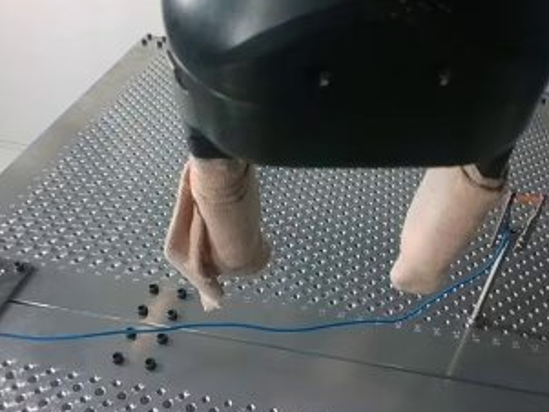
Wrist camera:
camera-to-pixel (115, 387) distance: 48.9 cm
further back: pixel (143, 396) or pixel (332, 259): pixel (332, 259)
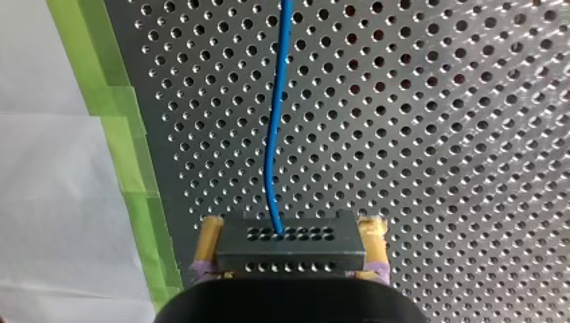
camera-to-pixel (79, 116) distance: 38.1 cm
further back: pixel (542, 193) or pixel (84, 240): pixel (84, 240)
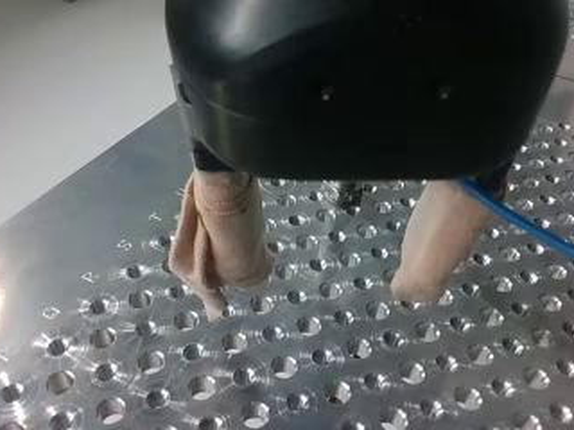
camera-to-pixel (402, 197) distance: 26.3 cm
further back: pixel (156, 101) or pixel (155, 269): pixel (156, 101)
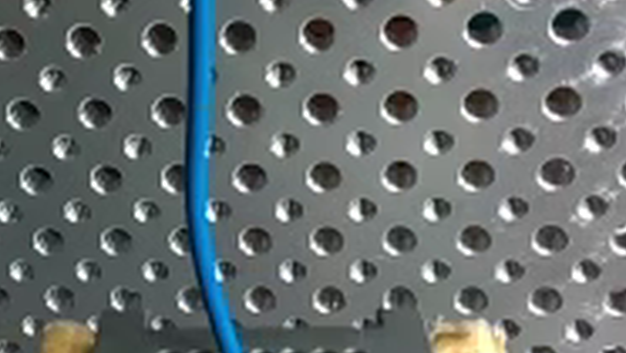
camera-to-pixel (92, 119) distance: 27.0 cm
